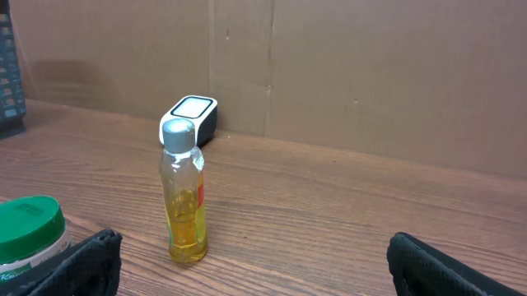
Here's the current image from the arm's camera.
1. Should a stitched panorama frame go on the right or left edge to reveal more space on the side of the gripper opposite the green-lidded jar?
right
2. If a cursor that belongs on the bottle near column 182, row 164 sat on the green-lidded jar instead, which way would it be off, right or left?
left
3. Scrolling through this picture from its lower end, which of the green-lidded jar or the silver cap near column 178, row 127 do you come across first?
the green-lidded jar
